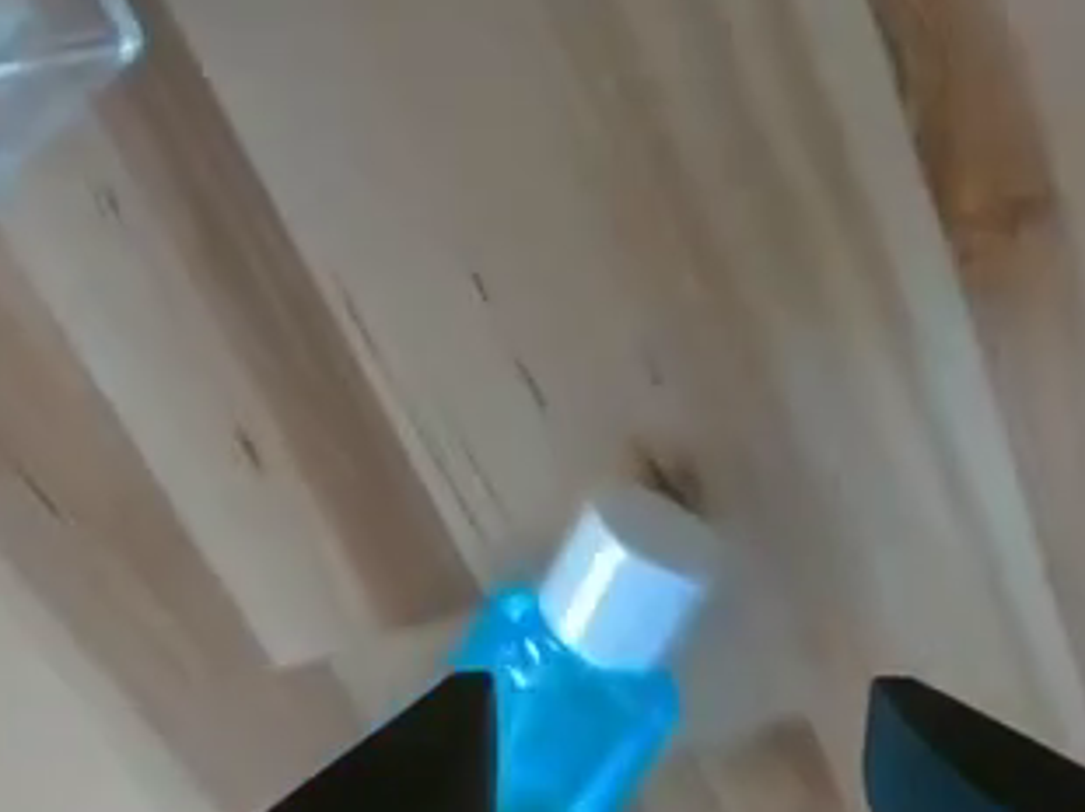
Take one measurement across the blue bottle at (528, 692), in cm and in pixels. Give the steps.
Actual size ≈ 3.8 cm
Opposite edges: (461, 649), (647, 768)
Size in the image = sqrt((647 - 461)^2 + (768 - 649)^2) = 221 px
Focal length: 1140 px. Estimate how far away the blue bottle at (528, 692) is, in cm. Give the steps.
Distance = focal length * actual size / size in the image = 1140 * 3.8 / 221 = 19.6 cm
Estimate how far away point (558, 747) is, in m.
0.190
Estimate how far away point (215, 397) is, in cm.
19.0
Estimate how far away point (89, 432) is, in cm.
19.6
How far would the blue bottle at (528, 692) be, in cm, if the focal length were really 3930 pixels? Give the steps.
Distance = focal length * actual size / size in the image = 3930 * 3.8 / 221 = 67.6 cm
